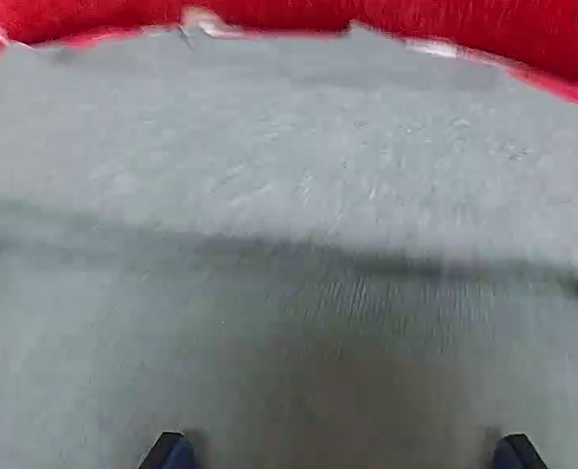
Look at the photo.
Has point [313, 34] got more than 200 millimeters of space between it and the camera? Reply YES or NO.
YES

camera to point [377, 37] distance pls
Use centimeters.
31.7 centimeters

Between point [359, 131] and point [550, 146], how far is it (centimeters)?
9.1 centimeters

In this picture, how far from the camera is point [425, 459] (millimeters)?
106 millimeters

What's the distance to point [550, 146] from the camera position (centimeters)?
20.7 centimeters

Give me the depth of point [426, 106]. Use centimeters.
23.3 centimeters

